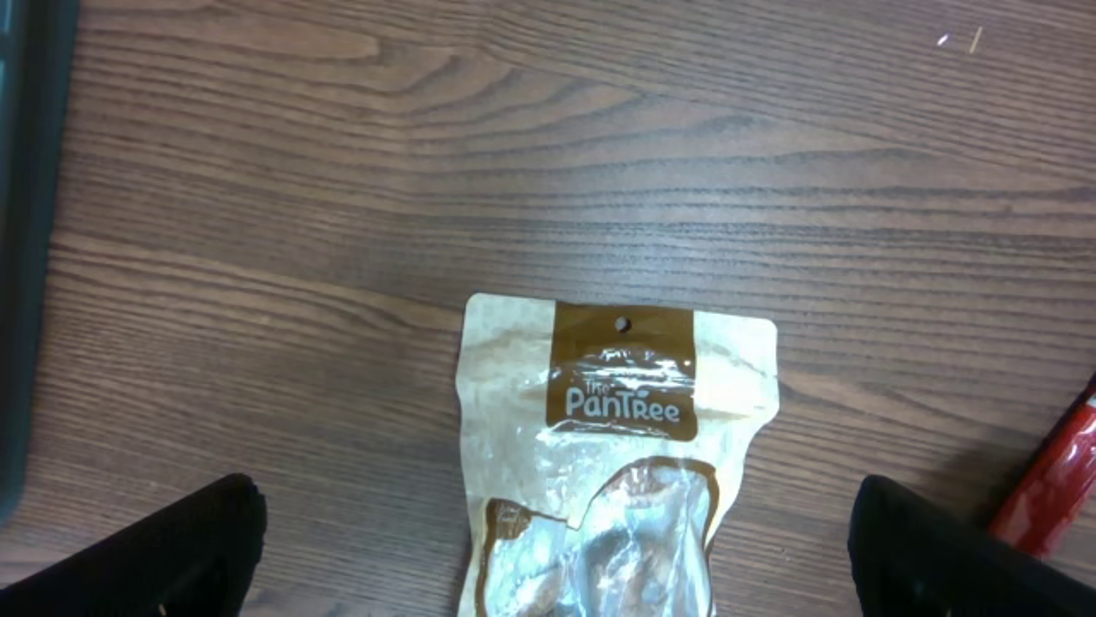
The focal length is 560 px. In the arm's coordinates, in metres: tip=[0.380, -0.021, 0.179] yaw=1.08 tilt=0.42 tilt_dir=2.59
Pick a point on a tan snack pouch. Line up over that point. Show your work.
Tan snack pouch: pixel (622, 395)
Spot straight below the gripper: (538, 370)
Offset right in the image ≈ 0.039 m
Offset up in the image ≈ -0.011 m
Image right, in the arm's axes = (cos(yaw), sin(yaw)) = (cos(1.08), sin(1.08)) = (0.471, 0.882)
Image up, in the arm's axes = (-sin(yaw), cos(yaw)) = (-0.882, 0.471)
Move = offset right · image right + offset up · image up = 0.039 · (0.471, 0.882) + (-0.011) · (-0.882, 0.471) = (0.028, 0.029) m
Target = tip + move = (0.380, -0.021) + (0.028, 0.029) = (0.408, 0.008) m
Distance to move = √(0.028² + 0.029²) = 0.040 m
Already lined up (within 0.02 m)? 0.040 ≥ 0.02, so no
